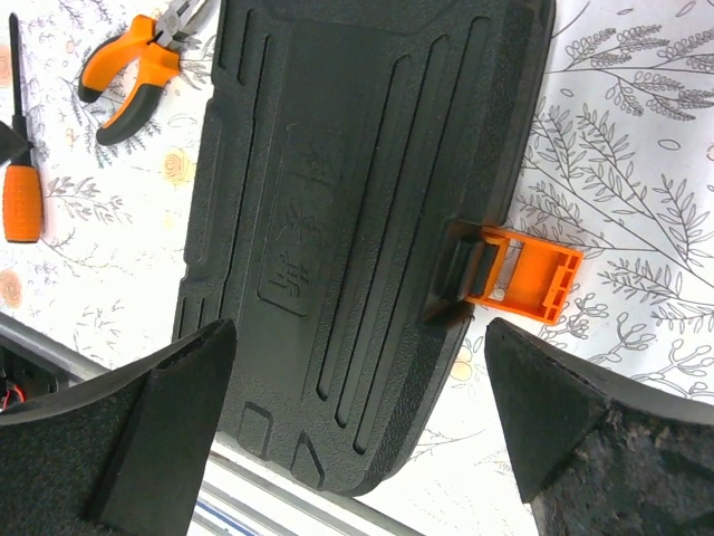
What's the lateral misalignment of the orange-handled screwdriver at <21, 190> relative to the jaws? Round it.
Left 11 inches.

